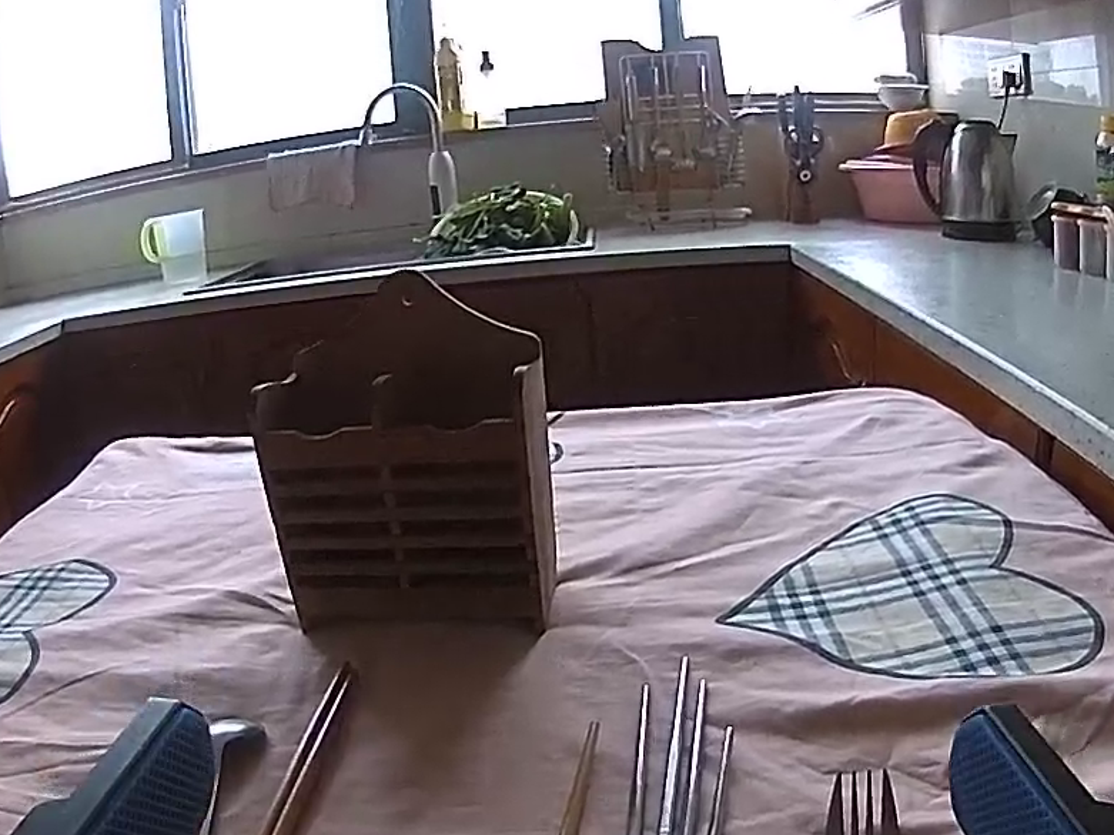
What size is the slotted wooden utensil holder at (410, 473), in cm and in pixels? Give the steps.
True span ~ 18.7 cm
Edge pixels: (397, 272), (407, 614)
Apparent span = sqrt((407 - 397)**2 + (614 - 272)**2) = 342 px
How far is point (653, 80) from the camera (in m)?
1.75
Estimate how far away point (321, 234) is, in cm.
200.8
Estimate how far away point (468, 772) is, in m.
0.35
